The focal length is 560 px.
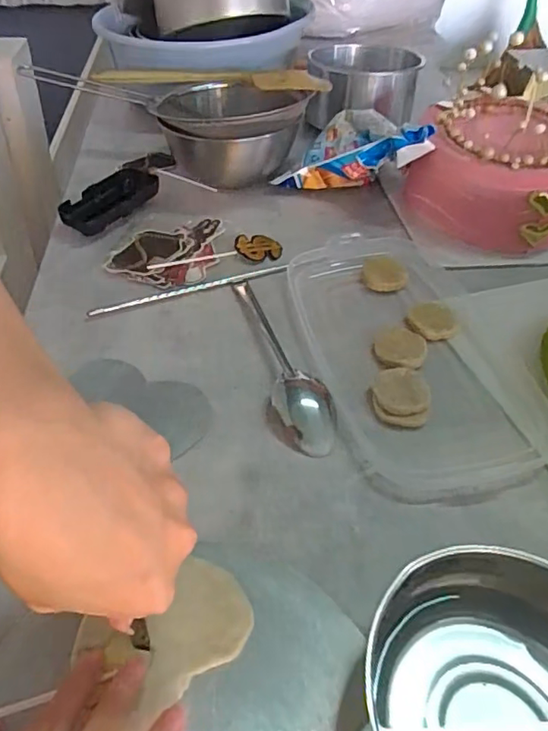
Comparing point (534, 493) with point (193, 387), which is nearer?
point (534, 493)

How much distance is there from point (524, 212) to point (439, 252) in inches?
3.04

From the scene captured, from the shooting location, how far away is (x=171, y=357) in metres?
0.417

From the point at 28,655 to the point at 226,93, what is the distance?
23.79 inches

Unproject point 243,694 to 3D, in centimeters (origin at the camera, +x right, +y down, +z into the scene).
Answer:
(-1.7, 15.1, 28.9)

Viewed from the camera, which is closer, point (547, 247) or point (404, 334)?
point (404, 334)

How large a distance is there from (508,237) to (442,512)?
0.283 meters

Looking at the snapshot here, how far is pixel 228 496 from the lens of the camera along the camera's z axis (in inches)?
13.90

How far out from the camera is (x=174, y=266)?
49.2cm

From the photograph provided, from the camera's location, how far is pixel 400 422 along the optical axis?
392 mm

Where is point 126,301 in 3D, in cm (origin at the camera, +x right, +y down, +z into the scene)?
(-12.5, -5.6, 45.7)

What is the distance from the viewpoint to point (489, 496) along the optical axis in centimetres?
36.6

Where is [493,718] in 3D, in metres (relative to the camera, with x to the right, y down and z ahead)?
(0.094, 0.151, 0.284)

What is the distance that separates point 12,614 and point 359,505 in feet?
0.657

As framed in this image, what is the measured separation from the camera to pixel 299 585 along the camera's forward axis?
321 millimetres

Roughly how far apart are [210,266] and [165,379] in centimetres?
13.8

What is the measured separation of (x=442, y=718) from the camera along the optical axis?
28.5cm

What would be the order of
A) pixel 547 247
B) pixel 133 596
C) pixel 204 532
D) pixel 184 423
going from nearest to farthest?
pixel 133 596 < pixel 204 532 < pixel 184 423 < pixel 547 247

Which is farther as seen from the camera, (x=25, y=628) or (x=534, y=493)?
(x=534, y=493)

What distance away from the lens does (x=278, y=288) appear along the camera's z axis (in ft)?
1.595

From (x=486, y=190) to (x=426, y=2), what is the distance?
28.77 inches

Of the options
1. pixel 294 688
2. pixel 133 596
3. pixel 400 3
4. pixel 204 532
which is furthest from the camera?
pixel 400 3

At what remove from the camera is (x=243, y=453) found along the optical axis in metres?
0.375
